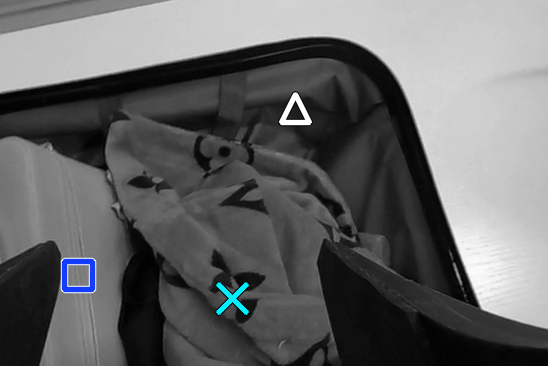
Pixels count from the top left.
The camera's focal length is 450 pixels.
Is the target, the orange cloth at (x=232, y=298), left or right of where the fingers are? right
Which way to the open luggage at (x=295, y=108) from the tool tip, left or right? right
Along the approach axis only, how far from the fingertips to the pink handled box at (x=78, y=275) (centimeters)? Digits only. 8.1
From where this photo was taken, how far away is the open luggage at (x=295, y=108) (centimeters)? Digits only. 41.7
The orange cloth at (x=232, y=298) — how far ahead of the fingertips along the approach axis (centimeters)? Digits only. 5.6
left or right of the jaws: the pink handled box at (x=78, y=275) left
